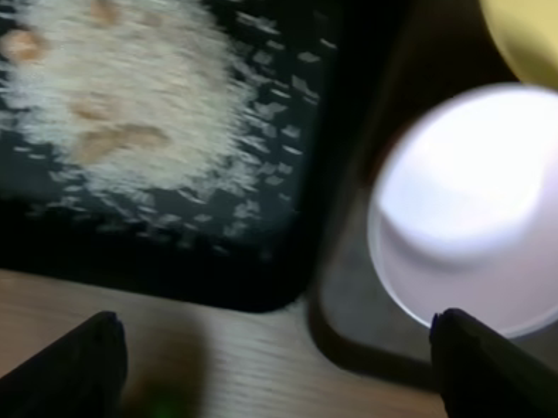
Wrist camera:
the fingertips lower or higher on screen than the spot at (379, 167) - lower
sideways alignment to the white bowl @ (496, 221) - right by 0.123 m
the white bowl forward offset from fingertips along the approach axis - 0.145 m
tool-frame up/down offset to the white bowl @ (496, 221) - down by 0.064 m
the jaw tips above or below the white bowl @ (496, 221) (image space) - below
